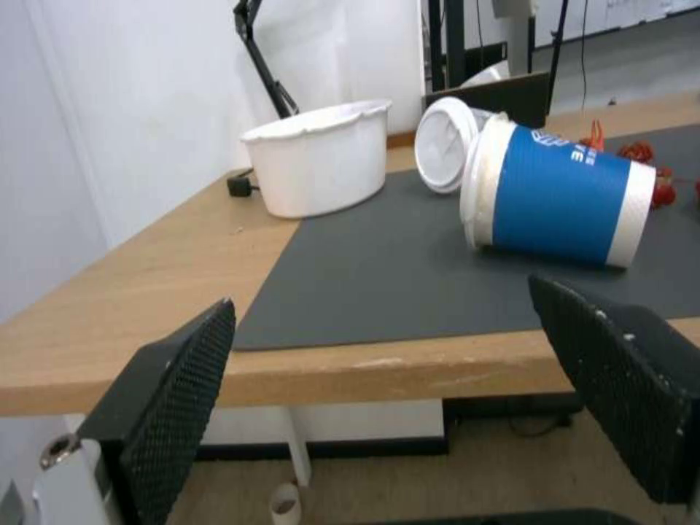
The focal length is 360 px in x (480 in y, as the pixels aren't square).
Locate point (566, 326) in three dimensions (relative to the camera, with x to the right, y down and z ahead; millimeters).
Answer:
(63, 13, 101)

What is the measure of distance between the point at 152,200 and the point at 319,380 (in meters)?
0.844

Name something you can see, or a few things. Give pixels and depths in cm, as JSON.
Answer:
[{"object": "blue cup", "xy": [558, 197], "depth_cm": 25.4}]

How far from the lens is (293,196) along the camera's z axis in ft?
1.511

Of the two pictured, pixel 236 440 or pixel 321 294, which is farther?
pixel 236 440

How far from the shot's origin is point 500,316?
24.2cm

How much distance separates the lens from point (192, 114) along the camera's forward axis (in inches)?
32.55

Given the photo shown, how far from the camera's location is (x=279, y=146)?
42.9cm

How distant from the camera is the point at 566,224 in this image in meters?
0.256

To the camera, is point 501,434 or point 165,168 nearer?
point 165,168

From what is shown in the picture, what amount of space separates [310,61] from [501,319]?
2.231 ft

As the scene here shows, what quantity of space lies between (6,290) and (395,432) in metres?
1.020

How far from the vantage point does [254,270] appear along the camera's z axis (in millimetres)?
367

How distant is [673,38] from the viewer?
2065 millimetres

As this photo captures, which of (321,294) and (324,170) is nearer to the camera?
(321,294)

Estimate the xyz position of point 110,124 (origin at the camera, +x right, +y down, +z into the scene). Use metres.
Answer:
(-0.579, -0.262, 0.845)

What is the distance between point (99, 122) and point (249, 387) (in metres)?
0.876

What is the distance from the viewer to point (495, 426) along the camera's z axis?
1.207m
